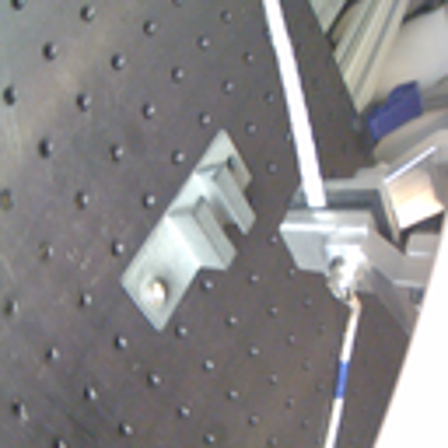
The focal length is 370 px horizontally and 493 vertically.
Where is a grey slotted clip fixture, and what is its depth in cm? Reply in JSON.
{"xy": [194, 246], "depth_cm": 19.2}
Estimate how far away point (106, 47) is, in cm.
17.1
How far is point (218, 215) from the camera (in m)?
0.21
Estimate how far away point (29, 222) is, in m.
0.15
